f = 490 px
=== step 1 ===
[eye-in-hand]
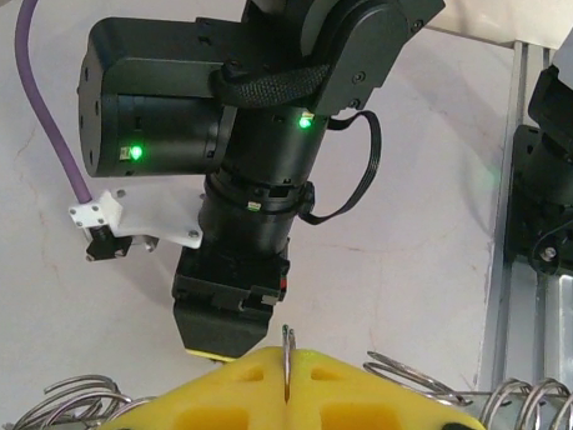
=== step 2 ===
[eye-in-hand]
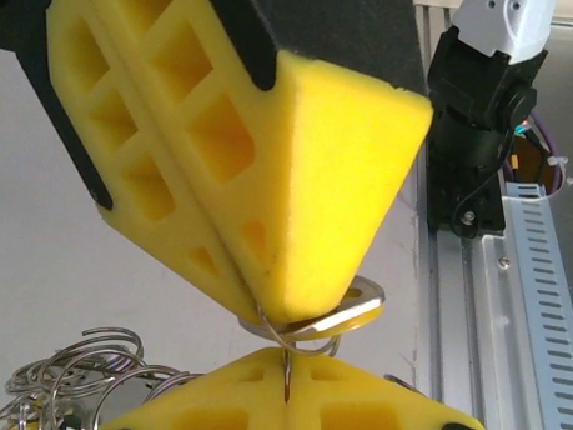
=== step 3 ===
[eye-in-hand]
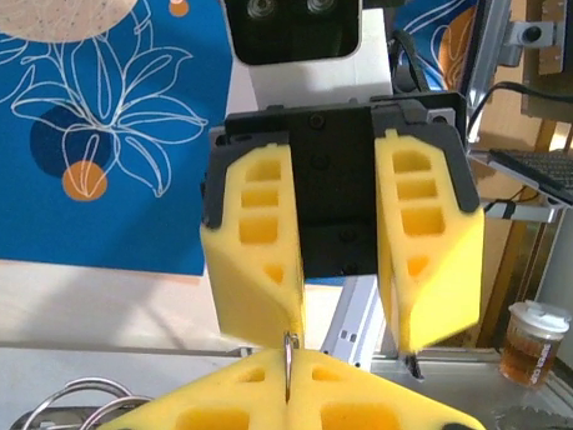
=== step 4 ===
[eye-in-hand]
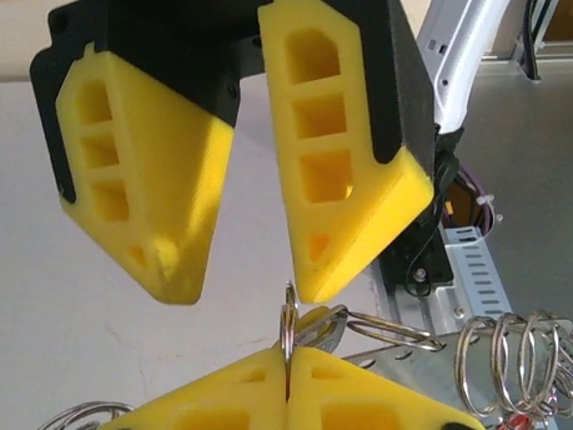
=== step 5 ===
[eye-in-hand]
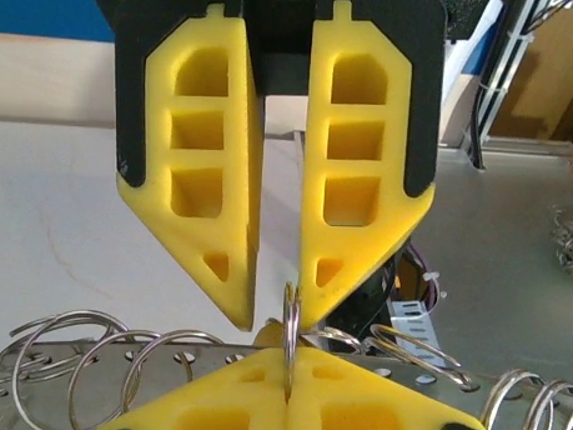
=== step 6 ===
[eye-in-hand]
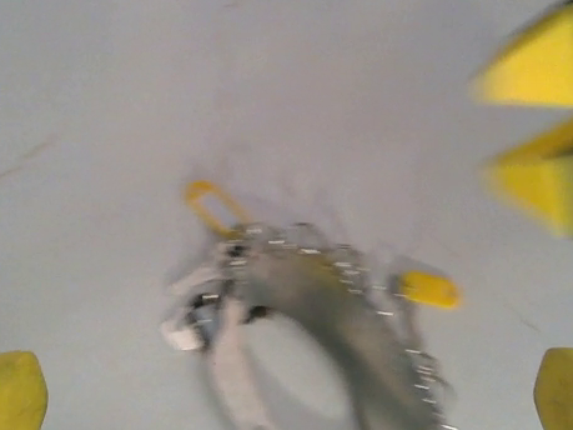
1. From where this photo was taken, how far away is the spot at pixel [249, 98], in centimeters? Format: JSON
{"value_cm": 37.7}
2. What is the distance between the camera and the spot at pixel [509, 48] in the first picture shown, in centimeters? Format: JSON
{"value_cm": 69.7}
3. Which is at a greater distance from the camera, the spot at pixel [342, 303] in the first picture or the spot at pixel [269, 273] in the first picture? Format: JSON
{"value": "spot at pixel [342, 303] in the first picture"}
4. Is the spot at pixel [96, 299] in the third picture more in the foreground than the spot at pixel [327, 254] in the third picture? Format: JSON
{"value": false}
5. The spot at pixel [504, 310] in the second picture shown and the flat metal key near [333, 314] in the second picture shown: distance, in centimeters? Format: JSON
{"value_cm": 38.4}
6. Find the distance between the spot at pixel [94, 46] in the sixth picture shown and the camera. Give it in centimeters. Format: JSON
{"value_cm": 35.1}
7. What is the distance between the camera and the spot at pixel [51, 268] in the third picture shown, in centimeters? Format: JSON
{"value_cm": 73.6}
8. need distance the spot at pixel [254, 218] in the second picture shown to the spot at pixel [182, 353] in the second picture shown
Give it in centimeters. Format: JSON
{"value_cm": 34.7}
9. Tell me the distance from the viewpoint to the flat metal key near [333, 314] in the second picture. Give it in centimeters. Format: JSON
{"value_cm": 7.7}
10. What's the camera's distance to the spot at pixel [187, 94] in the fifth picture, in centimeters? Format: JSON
{"value_cm": 10.5}
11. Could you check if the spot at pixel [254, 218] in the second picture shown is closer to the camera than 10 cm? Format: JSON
{"value": true}
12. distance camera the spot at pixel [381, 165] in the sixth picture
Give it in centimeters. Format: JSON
{"value_cm": 39.1}
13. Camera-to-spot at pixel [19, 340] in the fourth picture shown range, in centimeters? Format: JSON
{"value_cm": 46.8}
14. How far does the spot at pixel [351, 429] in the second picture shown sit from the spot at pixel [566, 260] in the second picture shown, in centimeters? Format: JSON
{"value_cm": 44.3}
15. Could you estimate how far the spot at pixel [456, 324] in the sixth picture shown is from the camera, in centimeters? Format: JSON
{"value_cm": 34.9}
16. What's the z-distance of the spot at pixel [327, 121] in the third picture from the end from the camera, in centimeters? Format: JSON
{"value_cm": 9.9}
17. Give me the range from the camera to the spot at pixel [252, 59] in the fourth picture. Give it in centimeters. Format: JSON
{"value_cm": 15.1}
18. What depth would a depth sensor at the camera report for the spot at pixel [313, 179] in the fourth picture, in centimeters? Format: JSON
{"value_cm": 9.9}
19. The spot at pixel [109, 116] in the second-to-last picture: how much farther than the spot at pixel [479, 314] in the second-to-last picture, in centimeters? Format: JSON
{"value_cm": 19.7}
